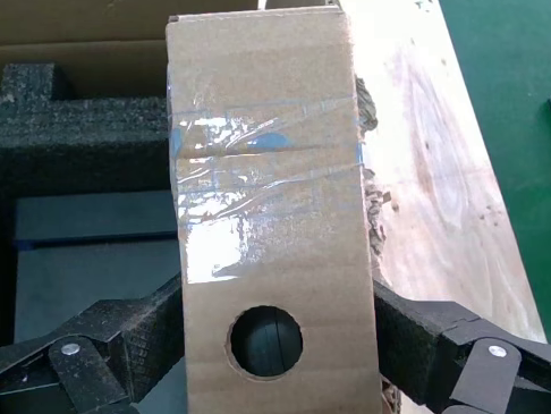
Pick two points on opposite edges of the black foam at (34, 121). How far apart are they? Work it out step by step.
Physical size ≈ 10.4 cm
Edges: (19, 64), (54, 194)
Size in the image = √((54 − 19)² + (194 − 64)²) = 135 px
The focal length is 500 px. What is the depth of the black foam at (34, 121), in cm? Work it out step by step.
Distance = focal length × physical size ÷ size in the image = 500 × 10.4 ÷ 135 = 38.5 cm
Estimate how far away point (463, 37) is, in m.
1.369
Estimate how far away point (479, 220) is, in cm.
110.0
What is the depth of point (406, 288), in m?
1.054
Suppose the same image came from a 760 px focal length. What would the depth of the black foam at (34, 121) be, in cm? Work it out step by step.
Distance = focal length × physical size ÷ size in the image = 760 × 10.4 ÷ 135 = 58.5 cm
